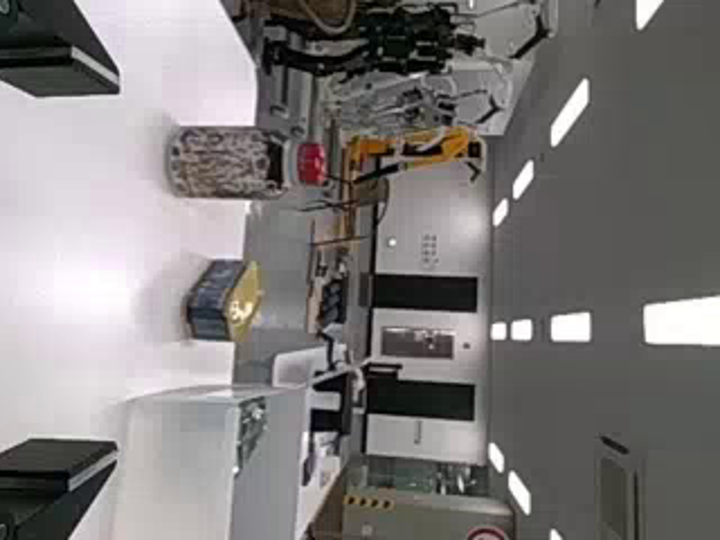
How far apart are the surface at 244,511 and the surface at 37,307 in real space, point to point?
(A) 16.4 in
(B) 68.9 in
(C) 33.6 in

A

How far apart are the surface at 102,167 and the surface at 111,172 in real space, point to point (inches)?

0.5 in

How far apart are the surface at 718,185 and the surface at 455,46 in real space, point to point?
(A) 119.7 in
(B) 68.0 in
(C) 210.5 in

B

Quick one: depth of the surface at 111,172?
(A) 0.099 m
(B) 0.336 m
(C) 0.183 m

B

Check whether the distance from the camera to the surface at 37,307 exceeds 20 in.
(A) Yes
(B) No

B

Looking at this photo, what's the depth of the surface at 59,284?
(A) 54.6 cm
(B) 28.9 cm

B

